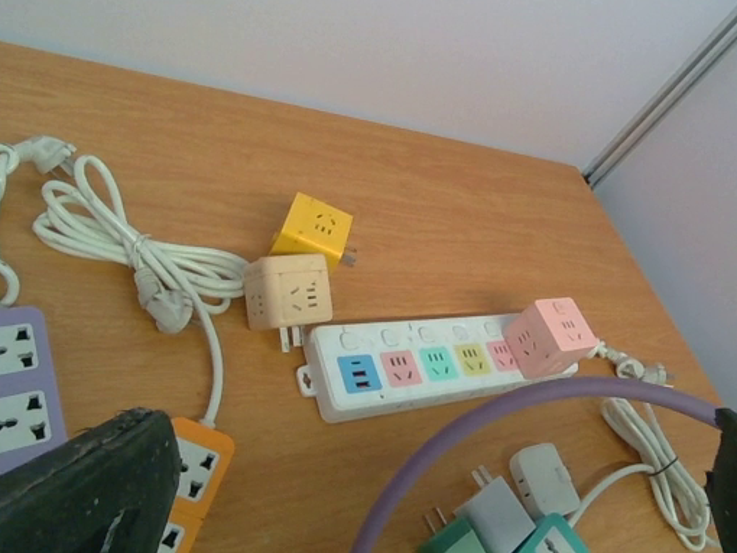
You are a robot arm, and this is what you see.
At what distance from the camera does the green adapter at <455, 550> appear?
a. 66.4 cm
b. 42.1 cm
b.
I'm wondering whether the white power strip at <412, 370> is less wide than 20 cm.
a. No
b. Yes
b.
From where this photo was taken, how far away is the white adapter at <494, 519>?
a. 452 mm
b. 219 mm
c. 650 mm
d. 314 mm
a.
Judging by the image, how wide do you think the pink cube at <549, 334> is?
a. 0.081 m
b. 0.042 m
a.
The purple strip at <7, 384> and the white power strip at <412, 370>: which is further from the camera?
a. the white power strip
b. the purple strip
a.
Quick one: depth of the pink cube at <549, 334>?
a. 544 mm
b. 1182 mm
a.
